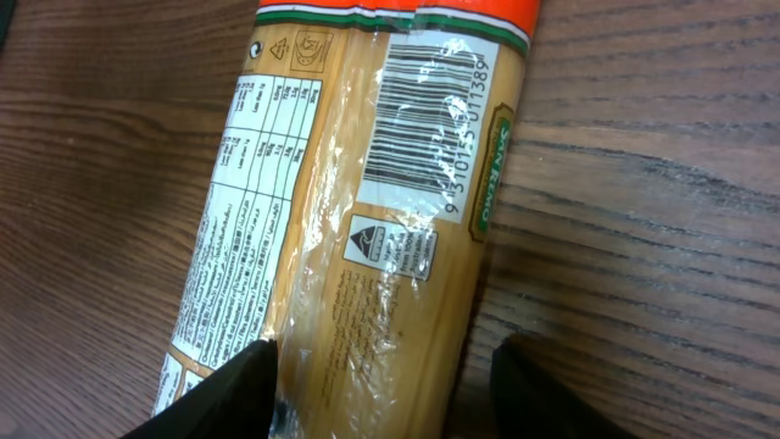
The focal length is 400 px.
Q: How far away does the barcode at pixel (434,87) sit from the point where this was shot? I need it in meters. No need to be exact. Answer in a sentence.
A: From the lens, the barcode at pixel (434,87) is about 0.09 m away.
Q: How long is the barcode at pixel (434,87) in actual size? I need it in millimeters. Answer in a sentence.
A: End to end, the barcode at pixel (434,87) spans about 39 mm.
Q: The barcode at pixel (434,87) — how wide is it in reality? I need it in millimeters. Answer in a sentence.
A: Measured across, the barcode at pixel (434,87) comes to 25 mm.
